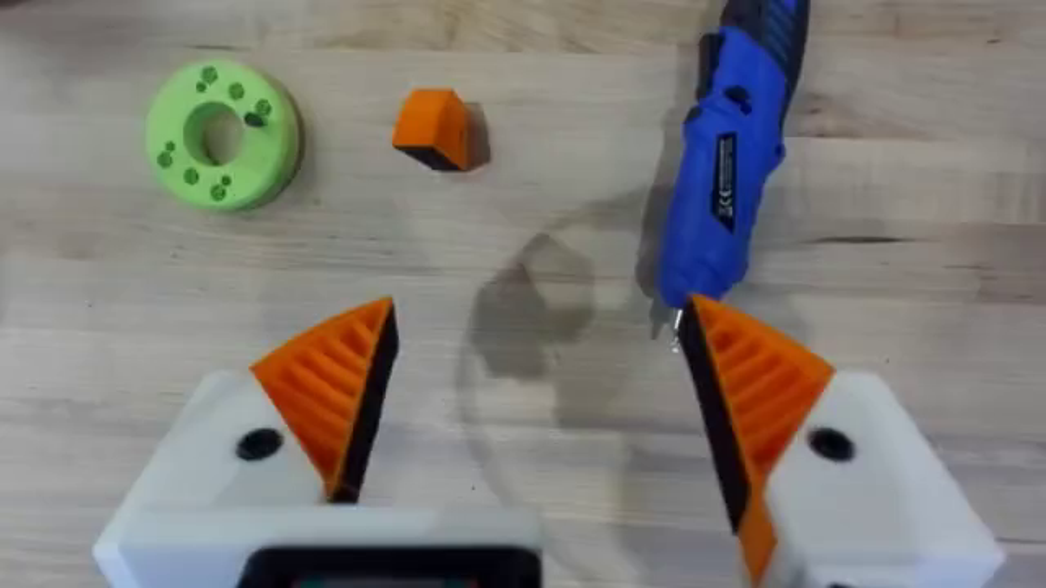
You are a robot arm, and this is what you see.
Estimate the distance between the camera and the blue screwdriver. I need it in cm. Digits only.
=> 30.8
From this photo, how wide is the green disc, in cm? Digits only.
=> 8.9
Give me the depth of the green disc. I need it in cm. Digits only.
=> 35.0
